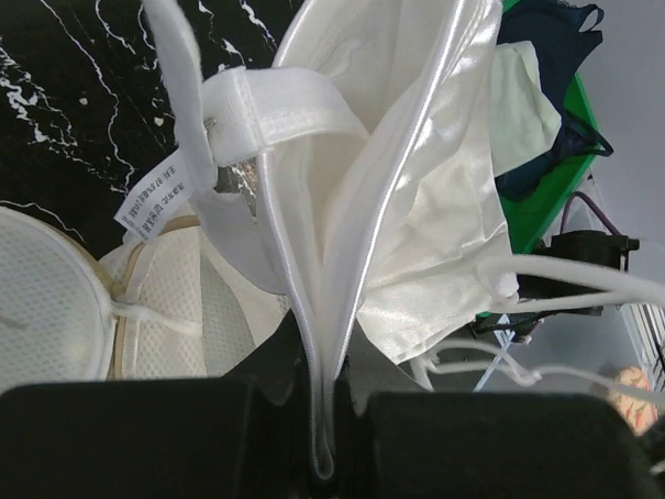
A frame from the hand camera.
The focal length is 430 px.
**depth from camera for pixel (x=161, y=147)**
12.4 inches

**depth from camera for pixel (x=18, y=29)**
10.6 inches

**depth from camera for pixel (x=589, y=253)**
17.2 inches

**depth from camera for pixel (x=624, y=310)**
30.8 inches

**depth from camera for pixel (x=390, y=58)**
5.0 inches

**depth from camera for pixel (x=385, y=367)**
3.3 inches

